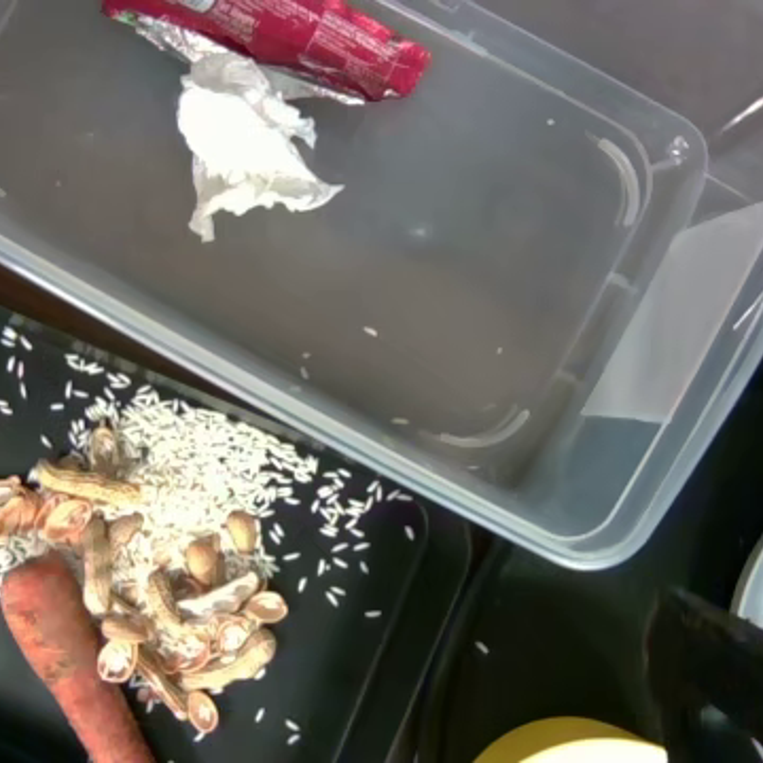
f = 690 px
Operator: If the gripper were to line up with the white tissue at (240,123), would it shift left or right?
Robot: left
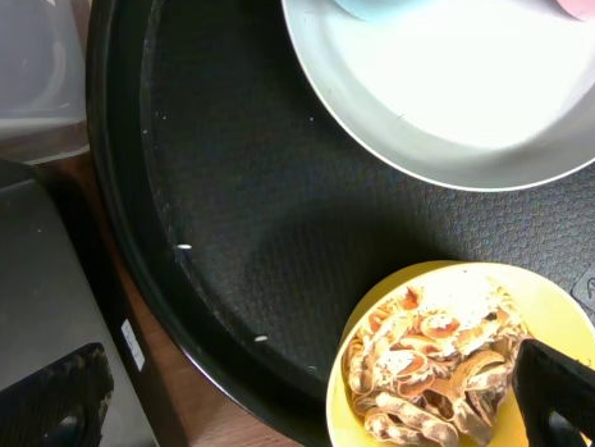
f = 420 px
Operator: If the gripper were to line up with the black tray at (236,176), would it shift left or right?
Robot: left
